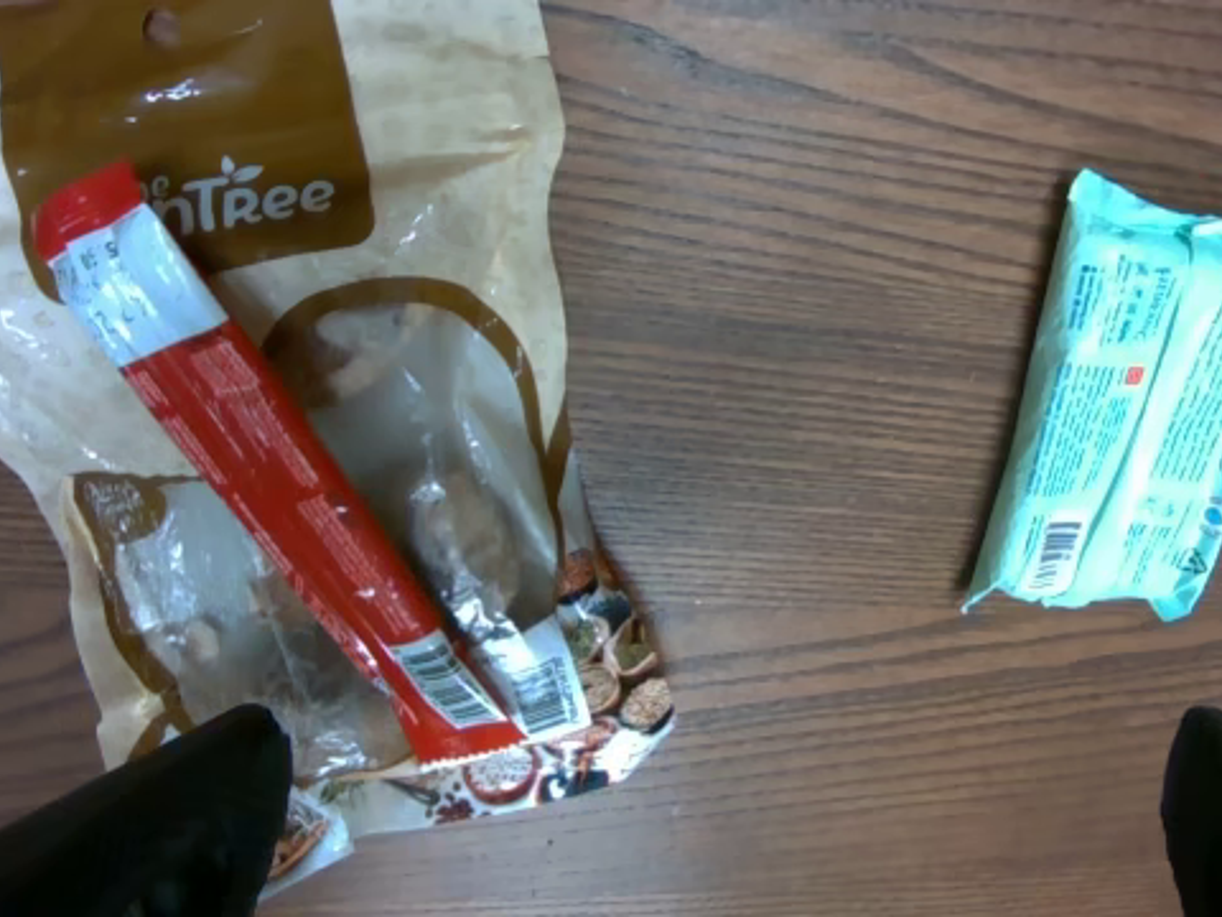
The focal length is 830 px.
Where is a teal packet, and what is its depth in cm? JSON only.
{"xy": [1187, 294], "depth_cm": 21.8}
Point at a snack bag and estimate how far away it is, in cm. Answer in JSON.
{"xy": [334, 131], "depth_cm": 17.8}
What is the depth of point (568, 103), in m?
0.199
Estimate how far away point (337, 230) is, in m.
0.175
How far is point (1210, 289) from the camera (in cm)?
21.7
